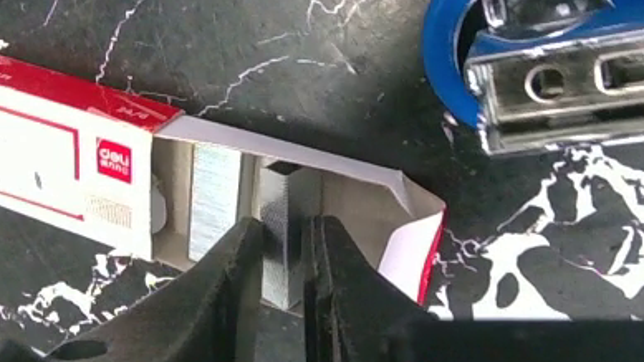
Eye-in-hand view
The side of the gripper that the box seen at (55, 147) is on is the left.
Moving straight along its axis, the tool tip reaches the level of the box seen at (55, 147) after 0.020 meters.
